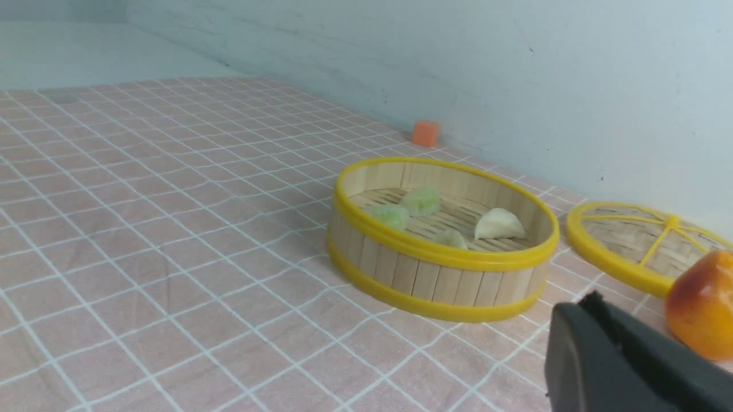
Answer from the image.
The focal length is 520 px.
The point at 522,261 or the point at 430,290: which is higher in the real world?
the point at 522,261

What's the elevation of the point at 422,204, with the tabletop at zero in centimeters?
roughly 4.1 cm

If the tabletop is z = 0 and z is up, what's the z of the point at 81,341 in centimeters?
roughly 0.0 cm

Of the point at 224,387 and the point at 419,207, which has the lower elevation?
the point at 224,387

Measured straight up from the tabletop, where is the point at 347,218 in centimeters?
roughly 5.8 cm

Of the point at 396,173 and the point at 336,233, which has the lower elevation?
the point at 336,233

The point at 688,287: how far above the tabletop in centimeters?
roughly 5.4 cm

